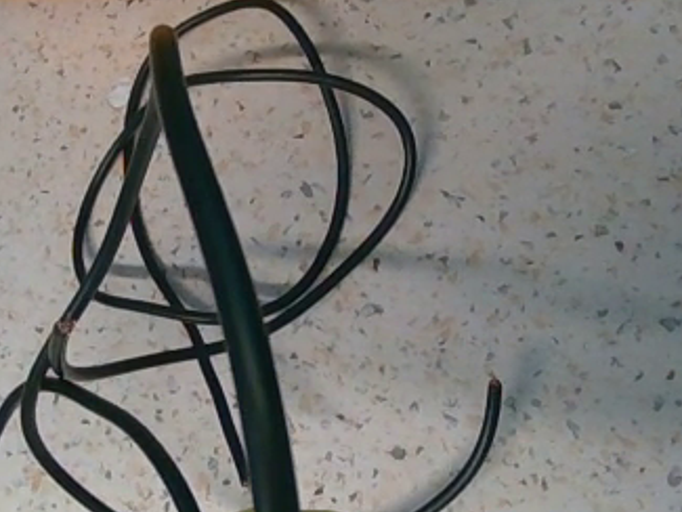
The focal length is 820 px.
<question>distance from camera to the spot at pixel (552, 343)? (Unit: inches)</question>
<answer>7.9 inches.</answer>
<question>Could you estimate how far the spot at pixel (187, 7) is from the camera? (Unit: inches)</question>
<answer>9.9 inches.</answer>
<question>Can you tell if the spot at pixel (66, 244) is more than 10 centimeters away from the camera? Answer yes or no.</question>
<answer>Yes.</answer>
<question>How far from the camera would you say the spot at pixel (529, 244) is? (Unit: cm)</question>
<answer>20.7 centimeters.</answer>
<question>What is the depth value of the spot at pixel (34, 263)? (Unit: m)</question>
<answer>0.251 meters.</answer>
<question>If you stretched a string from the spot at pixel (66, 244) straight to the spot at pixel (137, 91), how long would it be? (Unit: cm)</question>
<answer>5.2 centimeters.</answer>
